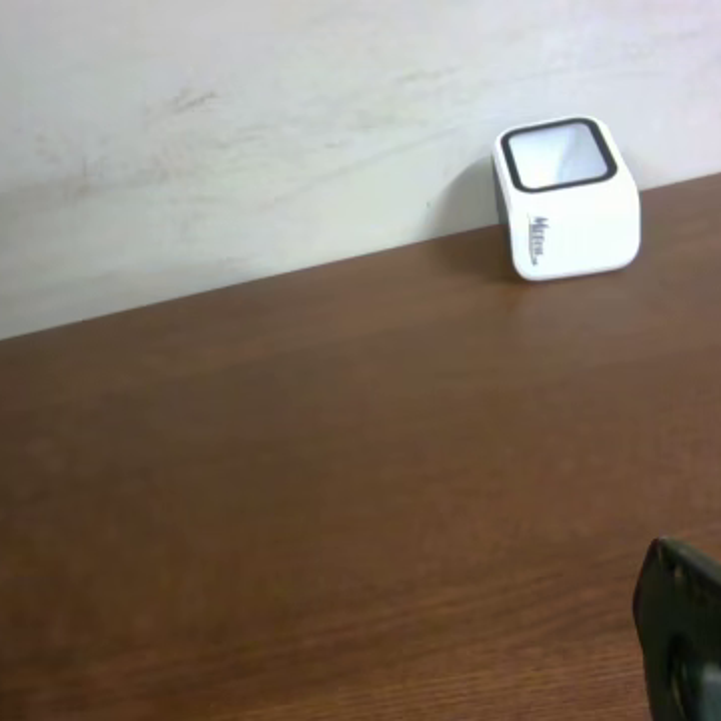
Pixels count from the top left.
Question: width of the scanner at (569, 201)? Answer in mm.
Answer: That'd be about 93 mm.

